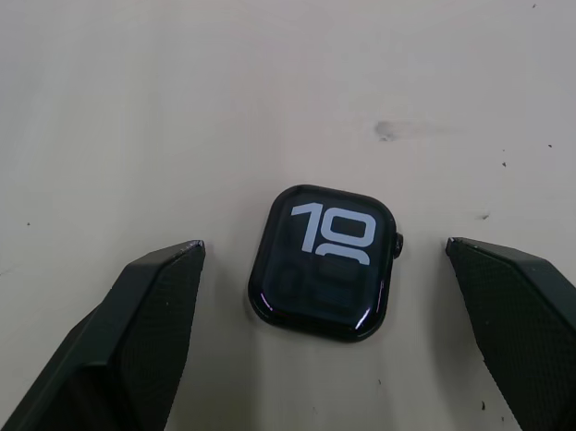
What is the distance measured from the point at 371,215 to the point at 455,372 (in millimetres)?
46

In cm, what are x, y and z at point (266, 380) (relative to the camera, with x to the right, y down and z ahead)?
(-0.5, 4.2, 9.2)

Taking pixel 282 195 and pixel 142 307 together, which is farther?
pixel 282 195

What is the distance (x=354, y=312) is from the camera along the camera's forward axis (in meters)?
0.092

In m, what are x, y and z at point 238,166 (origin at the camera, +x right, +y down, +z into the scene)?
(-0.016, -0.016, 0.120)

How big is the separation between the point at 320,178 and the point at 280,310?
0.045 m

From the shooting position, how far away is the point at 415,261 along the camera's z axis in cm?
10.4

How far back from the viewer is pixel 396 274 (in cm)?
10.2

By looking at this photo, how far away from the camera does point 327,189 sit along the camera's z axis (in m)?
0.106

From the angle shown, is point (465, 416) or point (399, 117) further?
point (399, 117)

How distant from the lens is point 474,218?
0.358 feet

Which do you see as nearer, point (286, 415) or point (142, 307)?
point (142, 307)

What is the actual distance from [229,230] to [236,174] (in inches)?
0.78

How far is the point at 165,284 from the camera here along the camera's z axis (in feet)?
0.243

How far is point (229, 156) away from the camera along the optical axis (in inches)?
4.81

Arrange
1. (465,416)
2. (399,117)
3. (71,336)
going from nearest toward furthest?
1. (71,336)
2. (465,416)
3. (399,117)

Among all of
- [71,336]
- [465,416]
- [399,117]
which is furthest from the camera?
[399,117]

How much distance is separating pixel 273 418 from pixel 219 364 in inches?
0.74

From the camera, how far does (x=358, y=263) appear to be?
9.6 centimetres

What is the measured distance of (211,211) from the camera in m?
0.113

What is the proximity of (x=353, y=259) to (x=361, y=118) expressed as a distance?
5.7cm

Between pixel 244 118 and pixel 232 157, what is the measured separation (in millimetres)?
17

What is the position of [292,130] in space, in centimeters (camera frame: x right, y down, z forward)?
(0.2, -3.0, 12.6)
